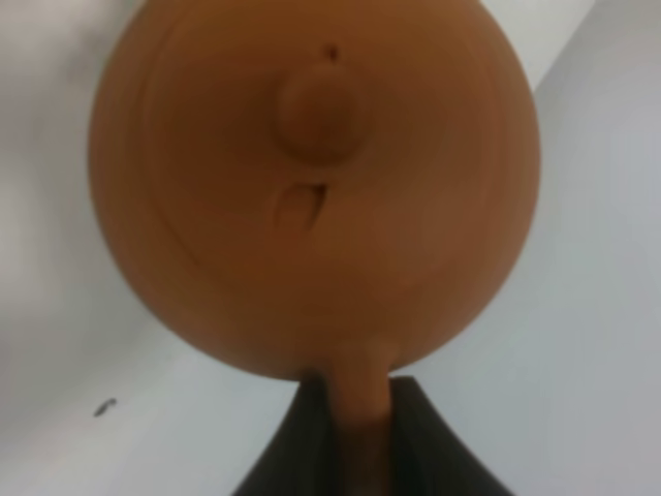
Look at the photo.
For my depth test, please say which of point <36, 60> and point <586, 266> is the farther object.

Between point <586, 266> and point <36, 60>, the one that lies farther from the camera is point <586, 266>.

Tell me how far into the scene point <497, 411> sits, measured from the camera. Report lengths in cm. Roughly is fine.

The range from the camera to point <497, 411> is 42 cm.

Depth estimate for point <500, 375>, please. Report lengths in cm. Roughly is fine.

From the viewpoint of this photo, point <500, 375> is 43 cm away.

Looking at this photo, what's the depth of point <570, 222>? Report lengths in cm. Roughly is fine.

The distance from the camera to point <570, 222> is 45 cm.

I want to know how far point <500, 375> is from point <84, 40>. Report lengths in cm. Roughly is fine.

The distance from point <500, 375> to point <84, 40> is 36 cm.

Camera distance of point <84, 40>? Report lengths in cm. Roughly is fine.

Relative to the camera, point <84, 40> sits at a depth of 16 cm.

